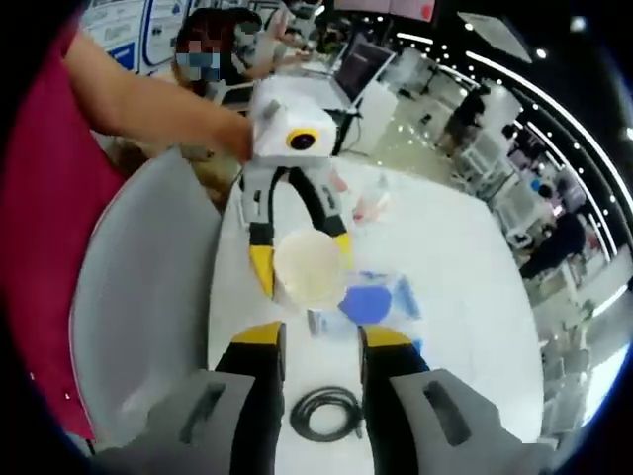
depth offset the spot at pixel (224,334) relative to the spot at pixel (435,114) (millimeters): -3334
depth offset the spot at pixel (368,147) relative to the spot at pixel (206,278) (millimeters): 1768
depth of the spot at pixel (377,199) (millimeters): 365
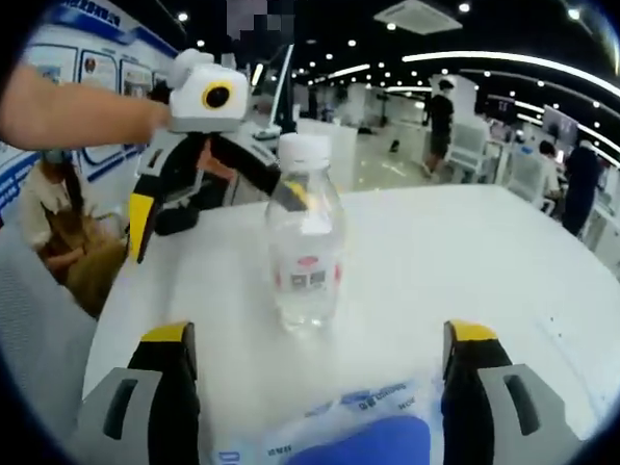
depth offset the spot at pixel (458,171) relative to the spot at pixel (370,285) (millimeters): 2020
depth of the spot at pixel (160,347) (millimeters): 71
